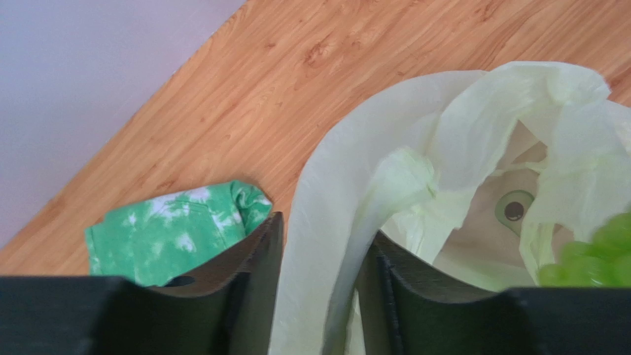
Lateral shift needed to align the end effector with the green-and-white cloth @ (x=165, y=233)? Give it in mm.
=> left by 211 millimetres
Please tell me the depth of the green-and-white cloth as seen from the camera. Give it in mm.
=> 434 millimetres
